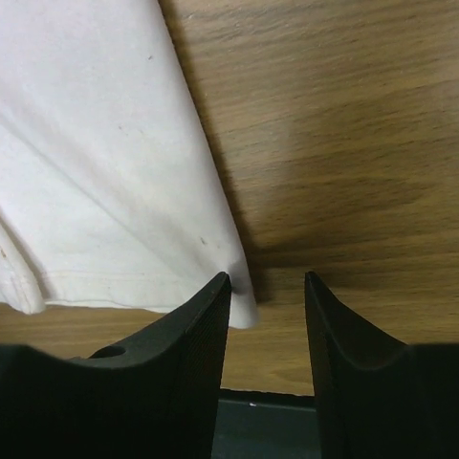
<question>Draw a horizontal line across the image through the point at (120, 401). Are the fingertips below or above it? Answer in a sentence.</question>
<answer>In the image, the fingertips are above the point at (120, 401).</answer>
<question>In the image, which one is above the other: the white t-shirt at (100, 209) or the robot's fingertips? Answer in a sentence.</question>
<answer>The white t-shirt at (100, 209) appears above the robot's fingertips in the image.</answer>
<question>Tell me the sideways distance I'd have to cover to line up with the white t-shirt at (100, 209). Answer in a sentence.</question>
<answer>I need to move sideways to line up with the white t-shirt at (100, 209), and the move is 72 millimeters to the left.</answer>
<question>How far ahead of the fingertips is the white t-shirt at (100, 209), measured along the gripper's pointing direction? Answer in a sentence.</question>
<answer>Looking down the gripper's axis, the fingertips are behind the white t-shirt at (100, 209) by 31 millimeters.</answer>
